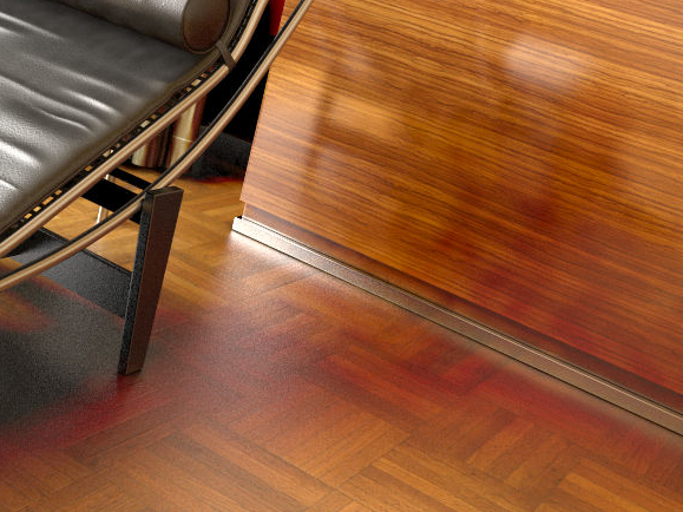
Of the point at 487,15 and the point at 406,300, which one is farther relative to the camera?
the point at 406,300

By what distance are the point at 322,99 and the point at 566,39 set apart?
623 mm

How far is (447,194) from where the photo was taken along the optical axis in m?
2.34

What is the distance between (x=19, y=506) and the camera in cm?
149

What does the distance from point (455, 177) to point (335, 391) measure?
0.59 meters

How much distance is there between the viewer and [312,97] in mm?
2484

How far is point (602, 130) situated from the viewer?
6.98ft

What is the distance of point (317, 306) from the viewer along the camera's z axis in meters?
2.36

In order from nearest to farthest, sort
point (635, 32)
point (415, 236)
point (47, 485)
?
point (47, 485), point (635, 32), point (415, 236)

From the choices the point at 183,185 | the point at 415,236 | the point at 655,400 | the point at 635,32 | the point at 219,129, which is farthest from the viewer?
the point at 183,185

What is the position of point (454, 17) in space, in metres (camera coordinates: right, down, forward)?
(0.25, -0.53, 2.25)

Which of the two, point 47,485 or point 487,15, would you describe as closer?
point 47,485

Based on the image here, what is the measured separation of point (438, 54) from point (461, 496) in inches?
38.9

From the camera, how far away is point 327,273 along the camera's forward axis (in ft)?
8.40

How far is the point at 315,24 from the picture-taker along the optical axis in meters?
2.44

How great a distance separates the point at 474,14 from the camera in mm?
2227

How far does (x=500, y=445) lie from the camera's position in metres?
1.96

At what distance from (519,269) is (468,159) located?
26 centimetres

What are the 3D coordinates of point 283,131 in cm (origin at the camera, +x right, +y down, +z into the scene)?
(-14, -30, 254)

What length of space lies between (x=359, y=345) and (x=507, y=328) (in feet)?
1.19

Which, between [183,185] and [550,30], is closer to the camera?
[550,30]

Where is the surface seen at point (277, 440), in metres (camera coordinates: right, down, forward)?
(-0.10, 0.30, 1.80)

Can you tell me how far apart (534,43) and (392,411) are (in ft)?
2.69
